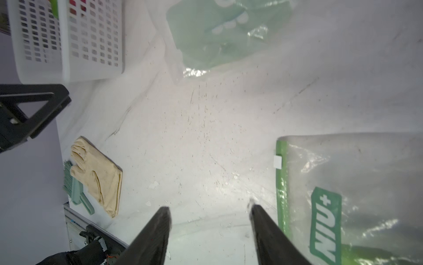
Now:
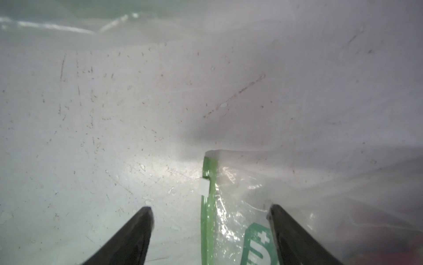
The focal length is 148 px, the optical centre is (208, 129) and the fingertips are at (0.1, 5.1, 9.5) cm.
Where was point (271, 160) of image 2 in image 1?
[335, 141]
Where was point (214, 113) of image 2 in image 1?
[281, 109]
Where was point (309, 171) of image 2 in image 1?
[377, 149]
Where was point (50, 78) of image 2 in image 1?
[186, 103]
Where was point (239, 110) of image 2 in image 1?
[300, 104]
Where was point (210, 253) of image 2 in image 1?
[285, 213]
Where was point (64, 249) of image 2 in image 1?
[182, 209]
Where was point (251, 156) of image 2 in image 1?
[314, 139]
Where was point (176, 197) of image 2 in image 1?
[255, 173]
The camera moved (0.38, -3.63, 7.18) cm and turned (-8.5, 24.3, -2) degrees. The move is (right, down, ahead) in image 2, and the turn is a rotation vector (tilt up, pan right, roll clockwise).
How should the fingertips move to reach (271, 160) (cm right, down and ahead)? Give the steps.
Match in image 1: (335, 141)
Lens distortion: small
Corrected for the turn = (335, 141) rotated by (8.5, -24.3, 2) degrees = (251, 121)
Shift in y = 121 - 160 = -39 px
Pixels from centre = 121 - 129 = -8 px
Depth = (focal length * move down - pixels from centre * move ahead) / shift = (148 * (-3.63) - (-8) * 7.18) / (-39) = (-537.24 - (-57.44)) / (-39) = -479.8 / (-39) = 12.3 cm
Right of the camera ≈ 5.2 cm
Down from the camera ≈ 2.3 cm
Offset = (right, down, depth) - fingertips = (5.2, 2.3, 12.3) - (0.1, 5.1, 9.5) = (5.1, -2.8, 2.8) cm
Between the fingers? no
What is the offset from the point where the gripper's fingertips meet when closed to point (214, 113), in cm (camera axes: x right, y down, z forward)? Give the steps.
Match in image 1: (281, 109)
Lens distortion: small
Corrected for the turn = (281, 109) rotated by (8.5, -24.3, 2) degrees = (215, 90)
Shift in y = 90 - 113 = -23 px
Pixels from centre = 90 - 129 = -39 px
Depth = (focal length * move down - pixels from centre * move ahead) / shift = (148 * (-3.63) - (-39) * 7.18) / (-23) = (-537.24 - (-280.02)) / (-23) = -257.22 / (-23) = 11.2 cm
Right of the camera = (x - centre x) * depth / focal length = (214 - 208) * 11.2 / 148 = 0.5 cm
Down from the camera = (y - centre y) * depth / focal length = (113 - 129) * 11.2 / 148 = -1.2 cm
Offset = (right, down, depth) - fingertips = (0.5, -1.2, 11.2) - (0.1, 5.1, 9.5) = (0.4, -6.3, 1.7) cm
Between the fingers? no
